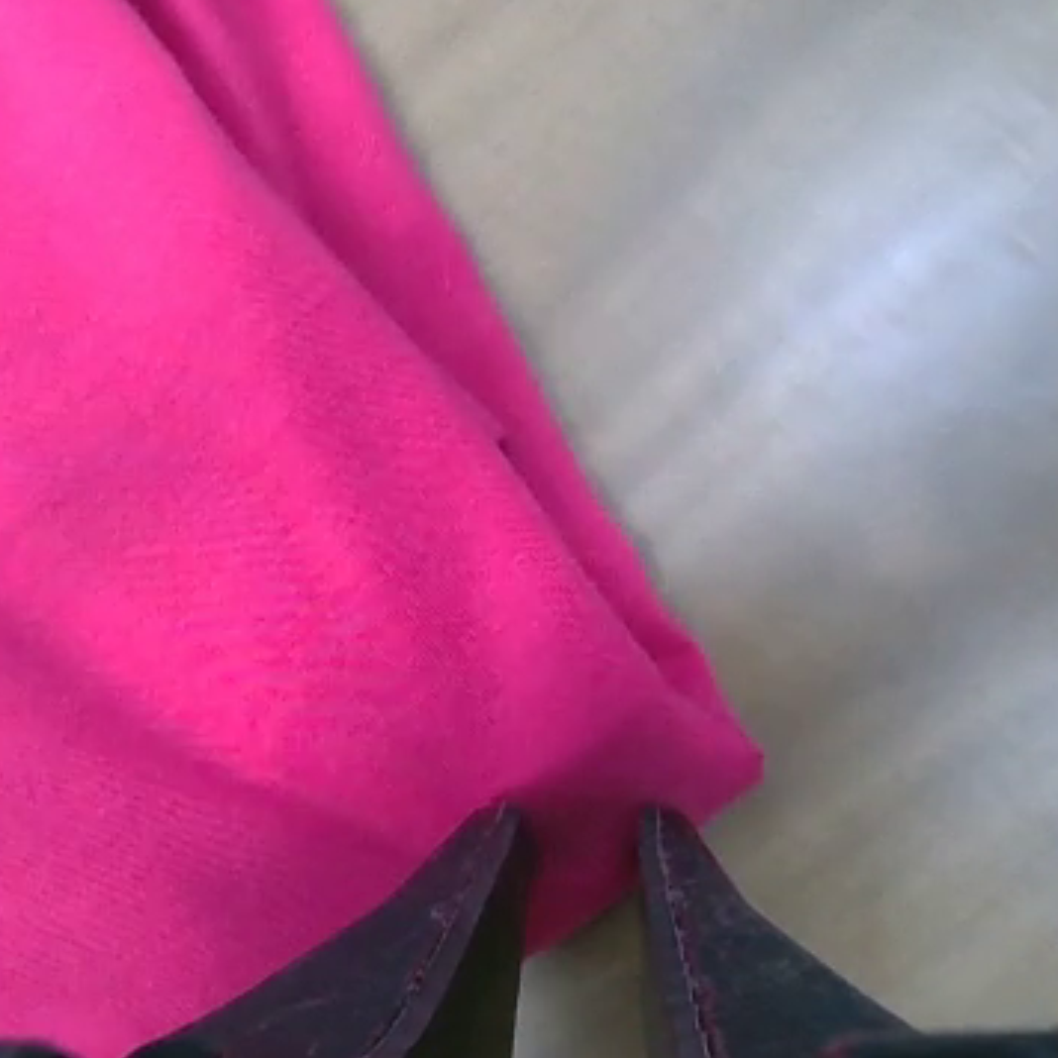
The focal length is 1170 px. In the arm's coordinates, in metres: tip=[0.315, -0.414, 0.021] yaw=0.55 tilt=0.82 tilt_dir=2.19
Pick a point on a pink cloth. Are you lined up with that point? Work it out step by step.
Pink cloth: at (150, 554)
Where the gripper would land if it went straight down: (583, 833)
Gap right in the image ≈ -0.047 m
Gap up in the image ≈ 0.035 m
Image right, in the arm's axes = (cos(yaw), sin(yaw)) = (cos(0.55), sin(0.55)) = (0.853, 0.523)
Image up, in the arm's axes = (-sin(yaw), cos(yaw)) = (-0.523, 0.853)
Move = gap right · image right + gap up · image up = -0.047 · (0.853, 0.523) + 0.035 · (-0.523, 0.853) = (-0.058, 0.005) m
Goal = tip + move = (0.315, -0.414) + (-0.058, 0.005) = (0.257, -0.409) m
Distance to move = √((-0.058)² + 0.005²) = 0.058 m
Lined up (within 0.02 m)? 0.058 ≥ 0.02, so no
